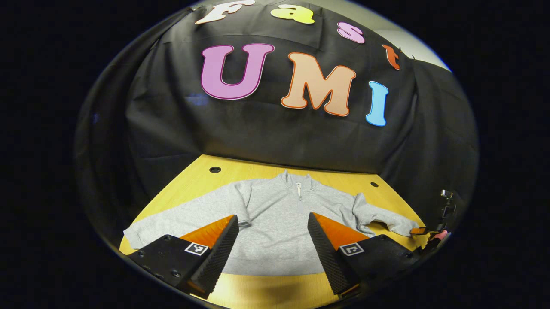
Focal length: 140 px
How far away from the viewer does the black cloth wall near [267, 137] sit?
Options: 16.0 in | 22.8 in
22.8 in
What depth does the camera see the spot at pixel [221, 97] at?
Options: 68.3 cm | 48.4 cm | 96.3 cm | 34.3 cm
48.4 cm
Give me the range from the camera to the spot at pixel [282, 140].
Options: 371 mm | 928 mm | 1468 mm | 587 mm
587 mm
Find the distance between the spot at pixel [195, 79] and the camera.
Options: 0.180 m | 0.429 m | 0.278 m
0.429 m
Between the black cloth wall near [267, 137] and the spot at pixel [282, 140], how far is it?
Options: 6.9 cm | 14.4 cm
6.9 cm
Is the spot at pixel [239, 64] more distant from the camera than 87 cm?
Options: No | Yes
No
